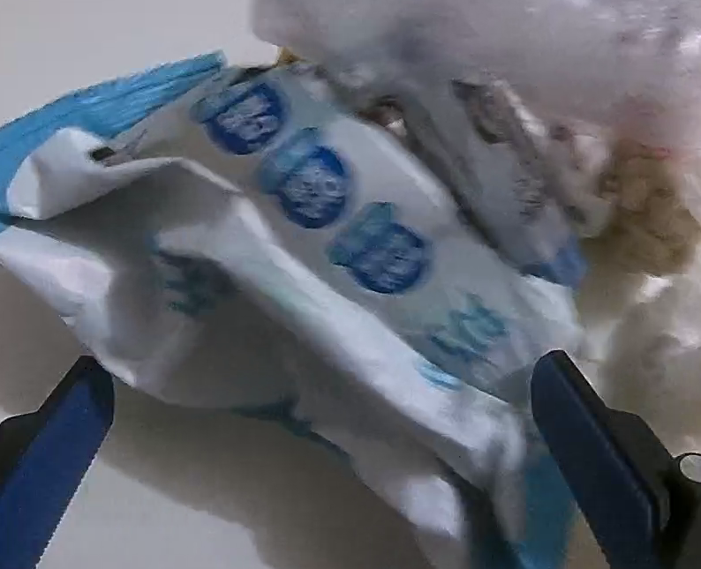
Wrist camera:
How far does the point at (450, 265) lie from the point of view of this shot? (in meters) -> Depth: 0.097 m.
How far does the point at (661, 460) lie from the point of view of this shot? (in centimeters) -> 7.5 cm.
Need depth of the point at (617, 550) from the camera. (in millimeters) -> I'd estimate 72 mm.
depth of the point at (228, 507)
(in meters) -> It's roughly 0.118 m from the lens.
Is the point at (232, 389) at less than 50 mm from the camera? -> no
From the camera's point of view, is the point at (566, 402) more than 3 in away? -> yes
